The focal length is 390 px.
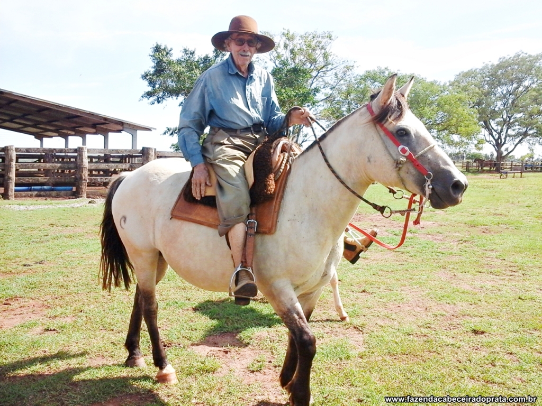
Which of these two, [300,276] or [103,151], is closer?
[300,276]

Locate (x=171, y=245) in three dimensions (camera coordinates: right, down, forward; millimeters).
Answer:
(-823, 351, 3186)

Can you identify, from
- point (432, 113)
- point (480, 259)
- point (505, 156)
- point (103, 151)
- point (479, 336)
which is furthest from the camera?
point (505, 156)

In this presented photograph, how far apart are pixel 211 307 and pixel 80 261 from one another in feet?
10.8

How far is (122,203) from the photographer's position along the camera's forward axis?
366cm

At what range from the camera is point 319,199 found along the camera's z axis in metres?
2.69

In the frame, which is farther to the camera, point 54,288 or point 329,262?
point 54,288

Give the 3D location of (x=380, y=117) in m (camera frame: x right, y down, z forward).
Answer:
(0.69, -0.54, 2.42)

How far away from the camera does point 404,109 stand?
2404 millimetres

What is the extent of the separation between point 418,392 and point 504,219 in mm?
10180

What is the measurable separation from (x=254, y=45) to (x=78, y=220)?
970 centimetres

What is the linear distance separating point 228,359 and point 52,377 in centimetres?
151

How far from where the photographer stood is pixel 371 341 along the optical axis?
401 cm

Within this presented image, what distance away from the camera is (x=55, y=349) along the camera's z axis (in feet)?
12.5

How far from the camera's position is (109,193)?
4.02m

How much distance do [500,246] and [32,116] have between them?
813 inches

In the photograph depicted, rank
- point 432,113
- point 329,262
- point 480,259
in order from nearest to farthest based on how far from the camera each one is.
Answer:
1. point 329,262
2. point 480,259
3. point 432,113

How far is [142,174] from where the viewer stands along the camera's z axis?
360 cm

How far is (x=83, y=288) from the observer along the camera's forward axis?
560 cm

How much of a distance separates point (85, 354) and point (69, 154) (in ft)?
47.2

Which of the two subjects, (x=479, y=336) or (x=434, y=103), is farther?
(x=434, y=103)

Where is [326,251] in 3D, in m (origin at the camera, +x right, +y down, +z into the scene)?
(0.39, 0.34, 2.71)

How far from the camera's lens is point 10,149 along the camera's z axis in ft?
46.9
